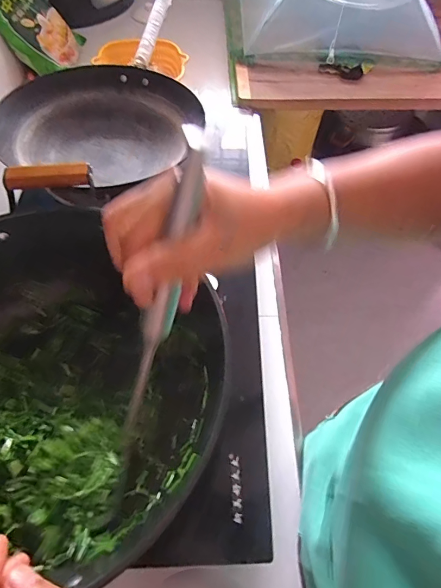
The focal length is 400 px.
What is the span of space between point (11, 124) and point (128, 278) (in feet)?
1.78

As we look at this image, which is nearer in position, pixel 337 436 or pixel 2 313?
pixel 337 436

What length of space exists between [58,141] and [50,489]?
0.52m

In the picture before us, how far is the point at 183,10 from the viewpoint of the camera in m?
1.31

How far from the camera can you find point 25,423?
16.61 inches

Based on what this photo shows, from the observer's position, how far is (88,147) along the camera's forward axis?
2.198 ft

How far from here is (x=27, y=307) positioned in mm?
498

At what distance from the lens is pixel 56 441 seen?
408 mm

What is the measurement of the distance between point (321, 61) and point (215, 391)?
1.02 m

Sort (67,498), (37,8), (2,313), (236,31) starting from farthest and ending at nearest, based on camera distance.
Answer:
(236,31) > (37,8) > (2,313) > (67,498)

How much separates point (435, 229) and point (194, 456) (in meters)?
0.27

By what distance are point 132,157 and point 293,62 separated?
664 mm

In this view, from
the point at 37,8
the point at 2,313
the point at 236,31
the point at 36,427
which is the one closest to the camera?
the point at 36,427

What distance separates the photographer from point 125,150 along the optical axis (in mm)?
670

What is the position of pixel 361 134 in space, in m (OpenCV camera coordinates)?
(0.548, -0.626, 1.445)

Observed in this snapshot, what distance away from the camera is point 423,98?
0.99m

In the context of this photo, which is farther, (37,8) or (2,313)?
(37,8)

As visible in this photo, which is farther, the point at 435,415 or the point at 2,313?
the point at 2,313

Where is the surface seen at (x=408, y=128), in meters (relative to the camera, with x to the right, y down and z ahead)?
(0.726, -0.649, 1.431)

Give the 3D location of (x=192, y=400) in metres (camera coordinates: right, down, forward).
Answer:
(-0.027, 0.103, 0.427)

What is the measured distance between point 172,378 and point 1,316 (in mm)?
217

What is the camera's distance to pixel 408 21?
1.03 meters

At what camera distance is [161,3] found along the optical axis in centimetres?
72.2
